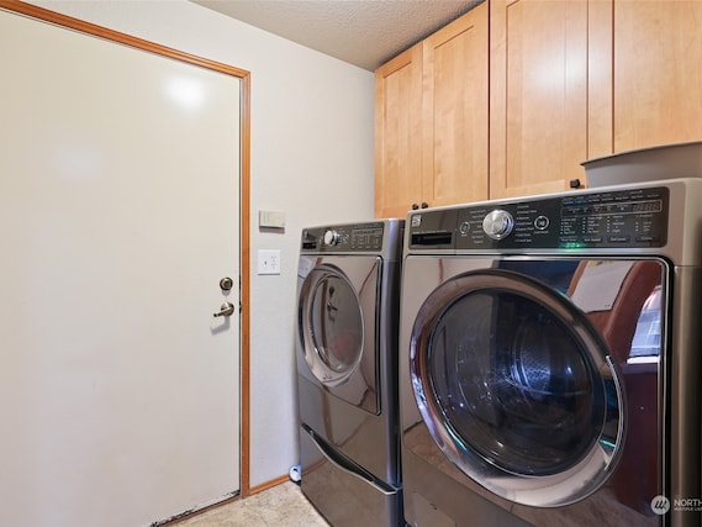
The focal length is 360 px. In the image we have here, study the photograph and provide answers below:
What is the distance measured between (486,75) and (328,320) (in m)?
1.24

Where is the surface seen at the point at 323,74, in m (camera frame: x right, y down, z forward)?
(-0.15, -1.06, 2.05)

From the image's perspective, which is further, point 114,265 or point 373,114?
point 373,114

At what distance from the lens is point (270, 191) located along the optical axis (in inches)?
73.2

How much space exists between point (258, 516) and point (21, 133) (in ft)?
5.94

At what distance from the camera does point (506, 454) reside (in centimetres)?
95

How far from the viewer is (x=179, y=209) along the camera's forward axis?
160 cm

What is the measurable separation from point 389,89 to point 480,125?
706mm

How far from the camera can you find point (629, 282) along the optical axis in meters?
0.68

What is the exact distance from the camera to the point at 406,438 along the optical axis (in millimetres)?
1163

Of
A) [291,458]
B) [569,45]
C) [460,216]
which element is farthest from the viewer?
[291,458]

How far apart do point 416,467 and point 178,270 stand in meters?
1.23

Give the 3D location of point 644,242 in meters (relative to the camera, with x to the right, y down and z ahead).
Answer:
(0.55, -0.04, 0.69)

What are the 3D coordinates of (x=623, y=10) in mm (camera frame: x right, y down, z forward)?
(838, -779, 1128)

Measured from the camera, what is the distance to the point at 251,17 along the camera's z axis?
172 cm

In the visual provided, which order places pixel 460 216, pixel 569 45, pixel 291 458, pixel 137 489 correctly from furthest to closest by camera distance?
1. pixel 291 458
2. pixel 137 489
3. pixel 569 45
4. pixel 460 216

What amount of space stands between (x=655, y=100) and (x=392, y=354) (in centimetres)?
110

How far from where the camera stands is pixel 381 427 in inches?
50.3

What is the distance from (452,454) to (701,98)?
1.17 meters

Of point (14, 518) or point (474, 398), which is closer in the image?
point (474, 398)

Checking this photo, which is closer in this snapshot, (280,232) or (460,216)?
(460,216)

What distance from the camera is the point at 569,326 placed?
79 centimetres

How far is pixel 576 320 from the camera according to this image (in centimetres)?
76
